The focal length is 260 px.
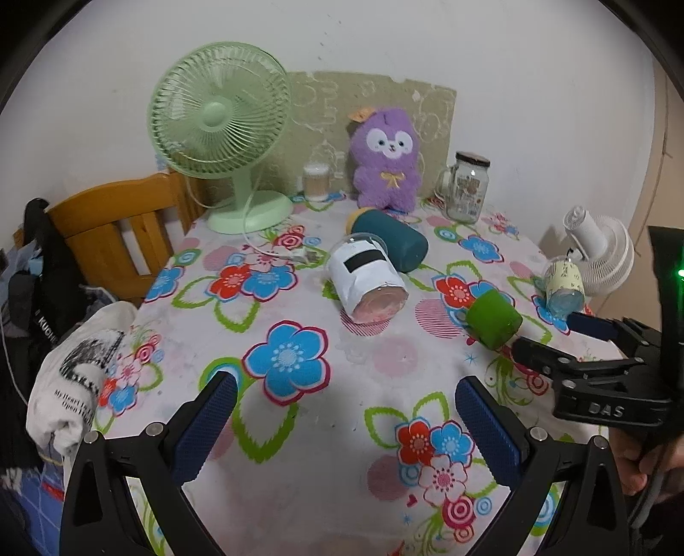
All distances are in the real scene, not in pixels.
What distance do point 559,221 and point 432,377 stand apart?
2.841 feet

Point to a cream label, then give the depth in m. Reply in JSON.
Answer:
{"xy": [564, 285], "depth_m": 0.266}

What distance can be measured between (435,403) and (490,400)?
0.14m

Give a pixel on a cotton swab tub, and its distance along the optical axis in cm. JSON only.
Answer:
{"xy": [317, 181], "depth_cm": 50.2}

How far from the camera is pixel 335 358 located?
0.25 m

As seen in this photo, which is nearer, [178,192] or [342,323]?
[342,323]

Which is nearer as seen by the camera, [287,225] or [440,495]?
[440,495]

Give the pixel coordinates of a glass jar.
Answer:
(466, 187)

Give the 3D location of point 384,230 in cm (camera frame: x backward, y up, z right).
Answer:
(-34.0, 9.0, 5.3)

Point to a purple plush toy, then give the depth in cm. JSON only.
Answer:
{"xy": [387, 160], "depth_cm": 44.1}

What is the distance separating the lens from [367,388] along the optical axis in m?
0.22

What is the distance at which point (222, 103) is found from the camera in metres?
0.24

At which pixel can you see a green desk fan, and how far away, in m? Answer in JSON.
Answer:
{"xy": [223, 128], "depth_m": 0.271}

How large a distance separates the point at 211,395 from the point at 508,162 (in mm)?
776

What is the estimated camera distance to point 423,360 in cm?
24.7

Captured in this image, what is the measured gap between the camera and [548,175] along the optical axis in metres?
0.55

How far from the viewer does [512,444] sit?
0.06 m

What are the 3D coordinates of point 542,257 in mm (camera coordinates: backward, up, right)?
(-419, 83, 403)

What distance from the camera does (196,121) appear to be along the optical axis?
0.25m

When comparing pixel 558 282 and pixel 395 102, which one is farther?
pixel 395 102

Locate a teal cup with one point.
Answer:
[390,240]

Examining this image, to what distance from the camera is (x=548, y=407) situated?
0.641ft

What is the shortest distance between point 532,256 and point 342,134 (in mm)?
465
